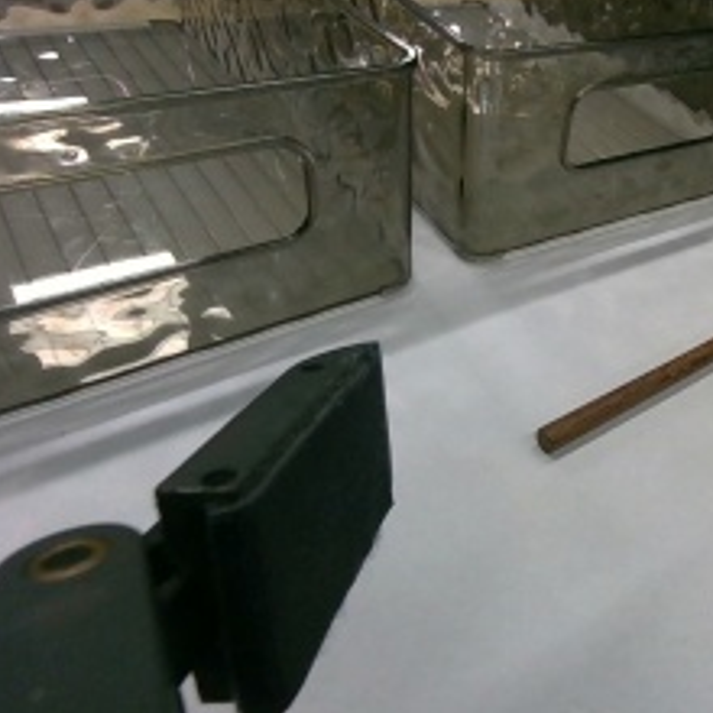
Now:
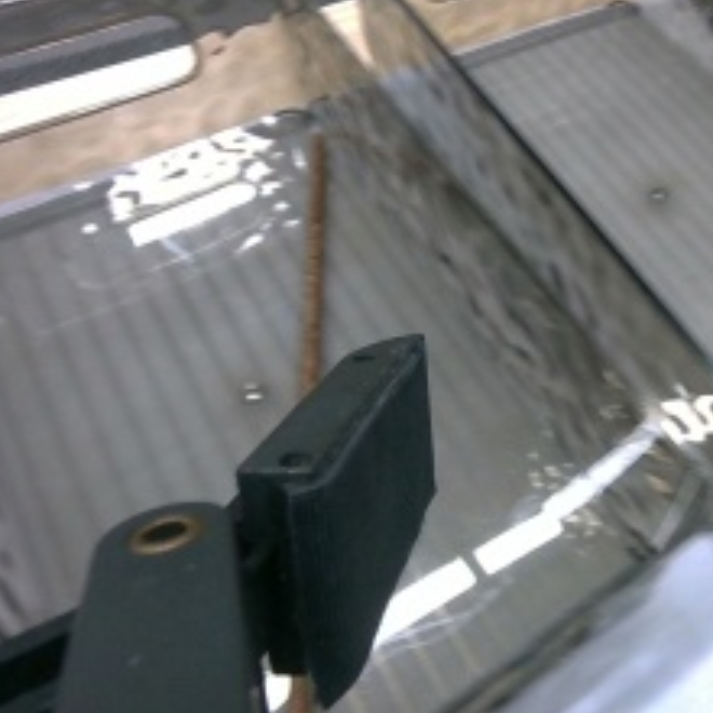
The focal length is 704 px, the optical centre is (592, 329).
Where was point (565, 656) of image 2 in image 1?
[314, 319]
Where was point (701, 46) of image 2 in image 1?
[533, 21]
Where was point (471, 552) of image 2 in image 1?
hidden
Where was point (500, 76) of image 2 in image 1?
hidden
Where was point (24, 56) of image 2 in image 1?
out of view
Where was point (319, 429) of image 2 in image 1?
on the gripper
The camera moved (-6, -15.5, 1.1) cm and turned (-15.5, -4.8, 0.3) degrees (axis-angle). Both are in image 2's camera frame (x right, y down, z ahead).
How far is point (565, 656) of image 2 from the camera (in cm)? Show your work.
Same point in image 1: (314, 319)
Lens distortion: small
Corrected for the turn = (314, 319) rotated by (15.5, 4.8, -0.3) degrees = (370, 127)
Shift in y = 127 - 656 = -529 px
Pixels from centre = 127 - 329 = -202 px
Depth = (focal length * move down - pixels from centre * move ahead) / shift = (704 * (-15.5) - (-202) * 1.1) / (-529) = (-10912 - (-222.2)) / (-529) = -10689.8 / (-529) = 20.2 cm
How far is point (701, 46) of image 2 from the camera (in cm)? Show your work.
Same point in image 1: (533, 21)
Lens distortion: small
Corrected for the turn = (533, 21) rotated by (15.5, 4.8, -0.3) degrees = (585, -242)
Shift in y = -242 - 46 = -288 px
Pixels from centre = -242 - 329 = -571 px
Depth = (focal length * move down - pixels from centre * move ahead) / shift = (704 * (-15.5) - (-571) * 1.1) / (-288) = (-10912 - (-628.1)) / (-288) = -10283.9 / (-288) = 35.7 cm
